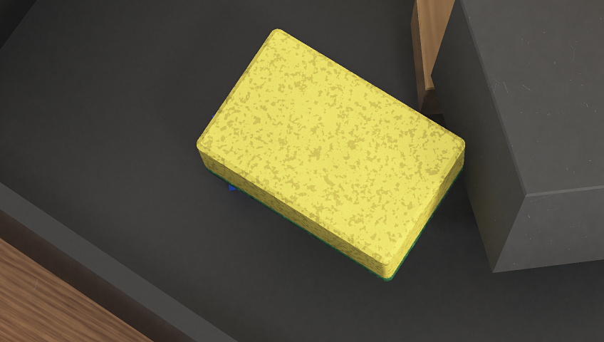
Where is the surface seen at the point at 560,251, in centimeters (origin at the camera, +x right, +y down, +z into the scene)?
(10.5, 3.3, 77.7)

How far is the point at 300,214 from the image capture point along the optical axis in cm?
76.8

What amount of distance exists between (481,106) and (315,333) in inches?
5.77

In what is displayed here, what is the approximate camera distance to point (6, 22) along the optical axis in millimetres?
874

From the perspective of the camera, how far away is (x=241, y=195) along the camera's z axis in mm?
872

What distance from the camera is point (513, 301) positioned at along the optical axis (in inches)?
33.91

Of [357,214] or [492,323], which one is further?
[492,323]

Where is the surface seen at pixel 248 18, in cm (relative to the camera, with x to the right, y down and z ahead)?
(-2.5, -7.1, 89.2)

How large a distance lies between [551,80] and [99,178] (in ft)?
0.735

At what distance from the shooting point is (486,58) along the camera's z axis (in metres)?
0.768

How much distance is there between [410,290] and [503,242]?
10.8 centimetres

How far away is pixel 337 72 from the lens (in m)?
0.777

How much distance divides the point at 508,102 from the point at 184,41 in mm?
193

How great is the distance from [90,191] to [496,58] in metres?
0.211

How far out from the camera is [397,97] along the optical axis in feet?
2.898

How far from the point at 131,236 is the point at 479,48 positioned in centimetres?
19.5

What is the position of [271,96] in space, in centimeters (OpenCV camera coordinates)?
(-1.2, -3.0, 77.6)

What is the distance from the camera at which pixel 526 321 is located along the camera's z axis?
859 millimetres

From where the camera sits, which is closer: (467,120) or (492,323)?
(467,120)

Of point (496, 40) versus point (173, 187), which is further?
point (173, 187)

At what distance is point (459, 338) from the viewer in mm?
857
